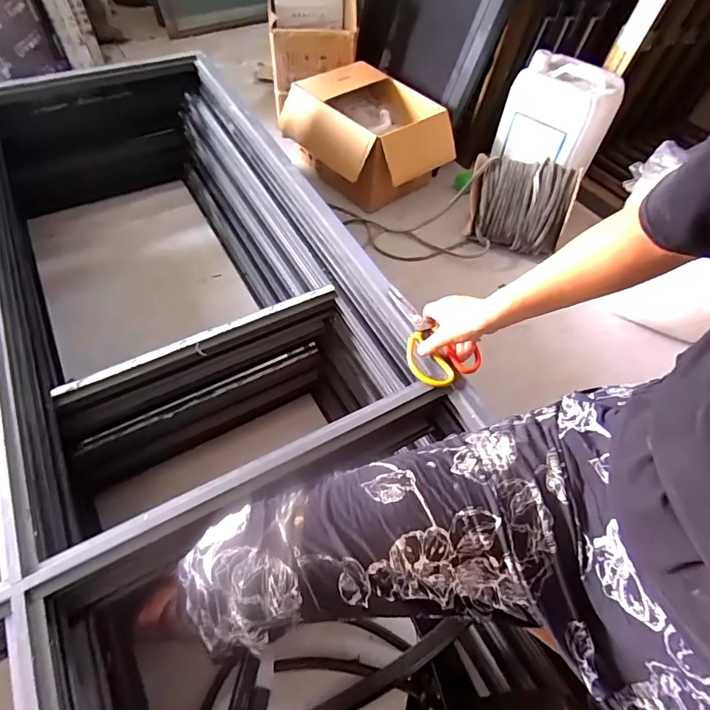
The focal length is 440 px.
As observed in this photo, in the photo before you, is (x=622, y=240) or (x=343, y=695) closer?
(x=622, y=240)

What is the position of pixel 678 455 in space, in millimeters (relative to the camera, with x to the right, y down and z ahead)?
(200, 62, 270)

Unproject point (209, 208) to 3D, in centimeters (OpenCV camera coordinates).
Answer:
(-47.3, -47.7, 141.3)

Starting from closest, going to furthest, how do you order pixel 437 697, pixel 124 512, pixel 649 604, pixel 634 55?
pixel 649 604 → pixel 437 697 → pixel 124 512 → pixel 634 55

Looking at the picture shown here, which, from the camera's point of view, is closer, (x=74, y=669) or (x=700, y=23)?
(x=74, y=669)

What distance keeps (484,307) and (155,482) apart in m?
0.727

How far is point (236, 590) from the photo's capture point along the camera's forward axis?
0.368 meters

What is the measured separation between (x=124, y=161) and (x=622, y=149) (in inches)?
69.18

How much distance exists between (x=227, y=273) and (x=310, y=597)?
3.594 feet

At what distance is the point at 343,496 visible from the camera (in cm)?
40.4

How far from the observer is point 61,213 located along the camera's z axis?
1.420m

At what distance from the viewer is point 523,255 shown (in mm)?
1362

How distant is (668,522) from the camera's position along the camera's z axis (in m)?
0.318

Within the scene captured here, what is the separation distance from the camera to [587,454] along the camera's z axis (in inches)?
15.85

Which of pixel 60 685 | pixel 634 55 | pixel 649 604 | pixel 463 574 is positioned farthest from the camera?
pixel 634 55

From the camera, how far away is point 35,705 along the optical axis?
1.353ft

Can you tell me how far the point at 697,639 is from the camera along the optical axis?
0.995 ft

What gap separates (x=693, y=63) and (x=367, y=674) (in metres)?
2.122

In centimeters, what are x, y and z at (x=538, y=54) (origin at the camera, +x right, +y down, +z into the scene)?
(54.1, -88.7, 128.5)

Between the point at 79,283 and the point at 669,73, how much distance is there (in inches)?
79.50

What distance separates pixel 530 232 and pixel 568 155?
0.263 m

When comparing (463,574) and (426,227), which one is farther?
(426,227)

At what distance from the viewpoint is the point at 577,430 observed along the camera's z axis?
424mm
